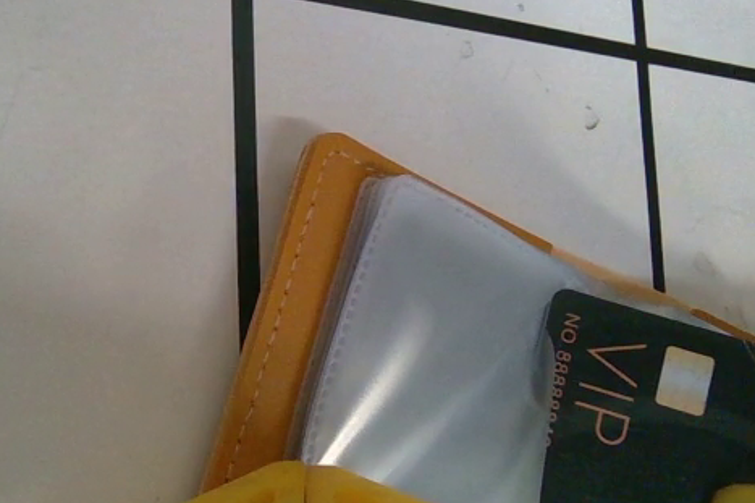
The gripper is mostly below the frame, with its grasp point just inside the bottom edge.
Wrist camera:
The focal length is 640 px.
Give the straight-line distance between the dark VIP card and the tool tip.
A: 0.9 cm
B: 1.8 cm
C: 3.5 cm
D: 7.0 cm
D
